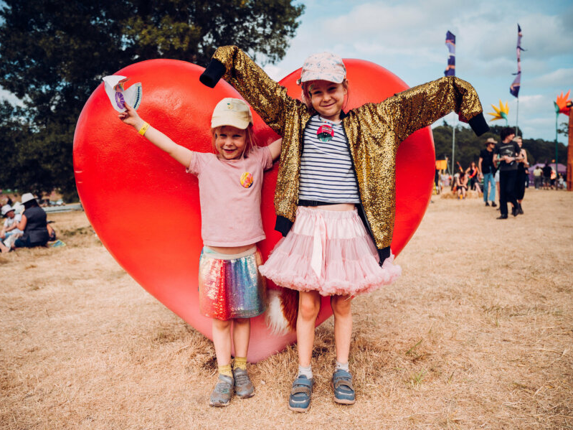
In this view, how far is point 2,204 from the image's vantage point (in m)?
19.6

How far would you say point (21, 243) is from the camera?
752 cm

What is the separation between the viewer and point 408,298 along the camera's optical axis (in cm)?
382

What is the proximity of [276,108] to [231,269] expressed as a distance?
3.36ft

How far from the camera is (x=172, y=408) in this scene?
6.92 ft

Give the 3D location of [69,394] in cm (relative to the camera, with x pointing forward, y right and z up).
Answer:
(228, -135, -112)

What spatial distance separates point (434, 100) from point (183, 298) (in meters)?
2.13

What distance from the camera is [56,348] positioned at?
294 cm

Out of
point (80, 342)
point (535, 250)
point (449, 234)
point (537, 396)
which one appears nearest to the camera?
point (537, 396)

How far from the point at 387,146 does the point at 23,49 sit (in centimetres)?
1813

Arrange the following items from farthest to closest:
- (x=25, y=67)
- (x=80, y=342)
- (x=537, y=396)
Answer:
1. (x=25, y=67)
2. (x=80, y=342)
3. (x=537, y=396)

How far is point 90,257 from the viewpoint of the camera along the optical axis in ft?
22.1

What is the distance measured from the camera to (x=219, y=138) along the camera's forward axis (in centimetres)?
229

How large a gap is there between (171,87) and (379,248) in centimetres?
169

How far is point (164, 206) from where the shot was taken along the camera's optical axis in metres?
2.53

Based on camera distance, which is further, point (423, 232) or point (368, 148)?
point (423, 232)

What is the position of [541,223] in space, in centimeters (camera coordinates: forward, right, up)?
(777, 531, -18)

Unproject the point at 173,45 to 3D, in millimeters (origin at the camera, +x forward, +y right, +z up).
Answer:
(11320, -3504, 5231)

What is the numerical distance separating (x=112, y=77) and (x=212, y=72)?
0.54 meters

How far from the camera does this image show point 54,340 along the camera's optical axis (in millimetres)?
3096

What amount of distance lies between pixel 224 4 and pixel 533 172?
90.1 ft

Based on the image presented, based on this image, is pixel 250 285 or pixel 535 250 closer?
pixel 250 285

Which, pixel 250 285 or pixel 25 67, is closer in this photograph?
pixel 250 285
